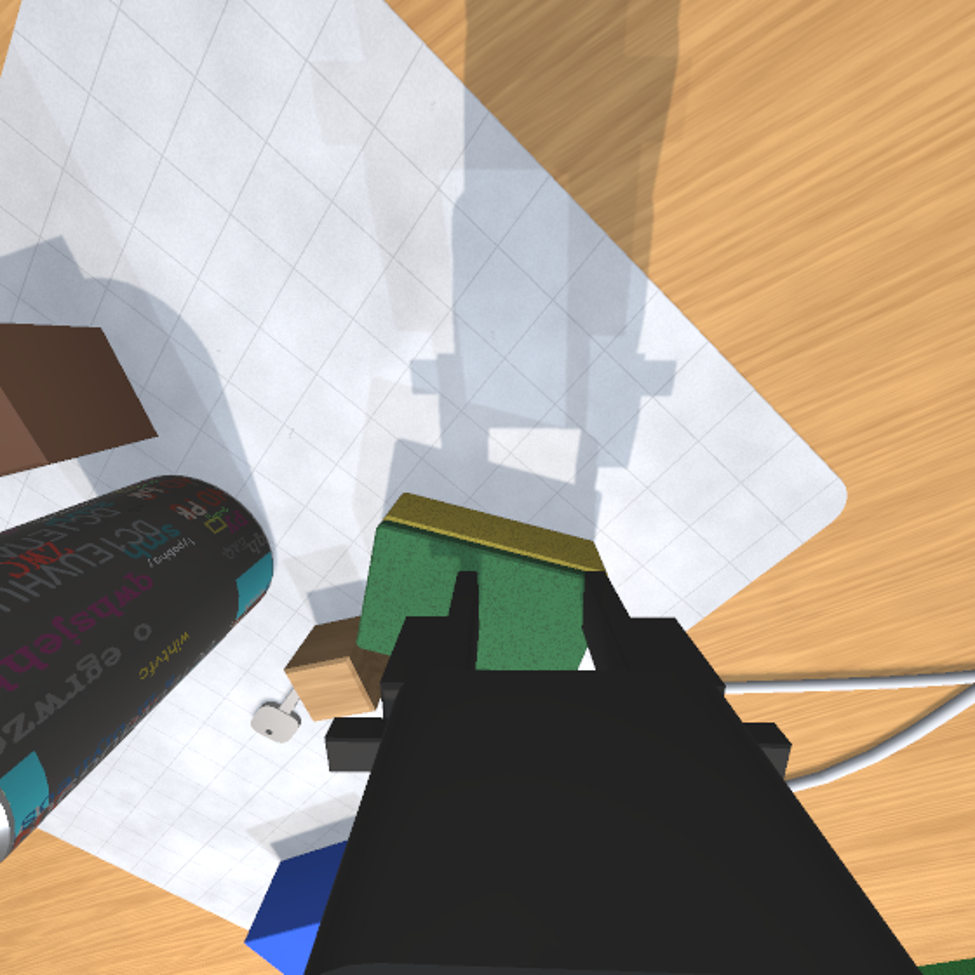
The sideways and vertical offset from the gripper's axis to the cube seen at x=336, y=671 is 7.9 cm to the left and 4.4 cm down.
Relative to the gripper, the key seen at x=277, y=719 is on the left.
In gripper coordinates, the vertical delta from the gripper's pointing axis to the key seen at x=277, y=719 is 10.7 cm down.
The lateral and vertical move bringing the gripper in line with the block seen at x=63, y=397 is 16.1 cm to the left and 6.8 cm up.
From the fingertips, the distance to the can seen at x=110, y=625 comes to 12.4 cm.
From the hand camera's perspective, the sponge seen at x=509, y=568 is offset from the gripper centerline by 1.0 cm up.
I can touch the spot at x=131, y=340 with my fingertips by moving 15.7 cm to the left, 8.9 cm up and 3.7 cm forward.
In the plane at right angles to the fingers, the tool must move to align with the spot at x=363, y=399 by 6.6 cm to the left and 6.7 cm up.
